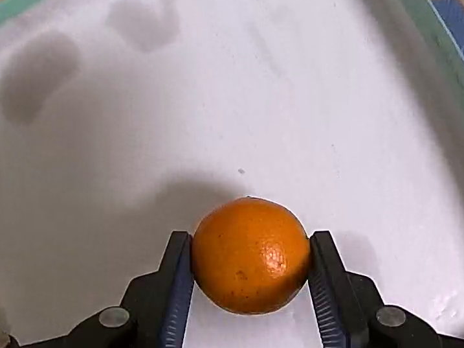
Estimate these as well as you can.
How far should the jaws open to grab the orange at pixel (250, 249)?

3.3 cm

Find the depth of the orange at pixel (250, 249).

9.9 cm

